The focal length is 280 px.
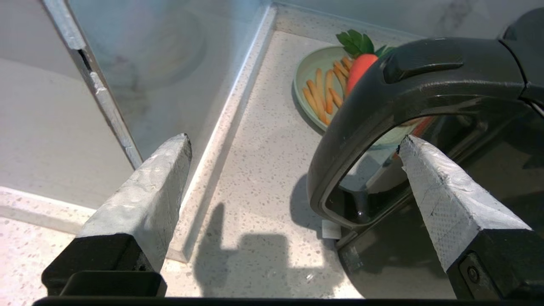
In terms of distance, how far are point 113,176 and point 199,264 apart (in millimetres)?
133

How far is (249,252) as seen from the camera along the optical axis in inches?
10.82

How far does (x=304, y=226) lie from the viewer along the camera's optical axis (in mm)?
295

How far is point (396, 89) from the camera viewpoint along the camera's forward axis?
0.375 ft

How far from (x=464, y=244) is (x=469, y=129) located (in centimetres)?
6.4

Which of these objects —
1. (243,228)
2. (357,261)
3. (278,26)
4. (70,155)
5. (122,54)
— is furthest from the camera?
(278,26)

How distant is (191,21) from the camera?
17.9 cm

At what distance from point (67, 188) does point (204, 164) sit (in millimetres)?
113

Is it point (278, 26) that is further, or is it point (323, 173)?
point (278, 26)

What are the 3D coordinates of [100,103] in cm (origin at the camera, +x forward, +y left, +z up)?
(11.4, 7.2, 2.3)

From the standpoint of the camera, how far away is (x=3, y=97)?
0.13 m

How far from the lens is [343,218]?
0.20m

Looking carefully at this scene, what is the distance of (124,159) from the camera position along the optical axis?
5.87 inches

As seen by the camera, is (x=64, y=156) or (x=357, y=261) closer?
(x=64, y=156)

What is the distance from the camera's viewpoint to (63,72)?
0.10m

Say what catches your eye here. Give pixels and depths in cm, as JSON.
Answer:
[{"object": "handle", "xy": [361, 127], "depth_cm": 12.9}]

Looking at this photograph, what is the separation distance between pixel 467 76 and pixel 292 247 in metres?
0.22

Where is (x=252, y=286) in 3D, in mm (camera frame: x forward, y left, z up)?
(257, 18, -120)
